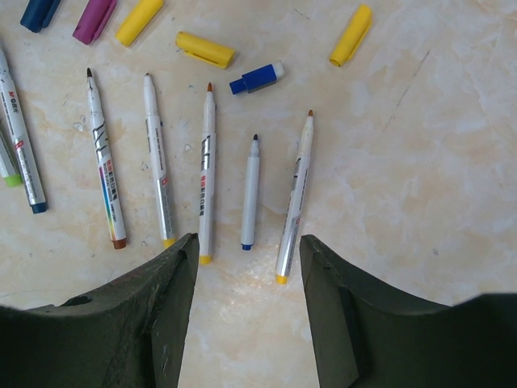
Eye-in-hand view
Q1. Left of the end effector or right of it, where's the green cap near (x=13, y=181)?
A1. Should be left.

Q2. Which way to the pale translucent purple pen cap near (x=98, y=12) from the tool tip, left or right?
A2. The pale translucent purple pen cap near (x=98, y=12)? left.

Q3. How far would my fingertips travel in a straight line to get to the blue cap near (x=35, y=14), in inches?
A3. It measures 8.8 in.

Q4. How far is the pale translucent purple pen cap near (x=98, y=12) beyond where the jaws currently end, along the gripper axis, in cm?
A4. Looks like 16.1 cm.

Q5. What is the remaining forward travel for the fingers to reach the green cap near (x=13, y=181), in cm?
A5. 8.2 cm forward.

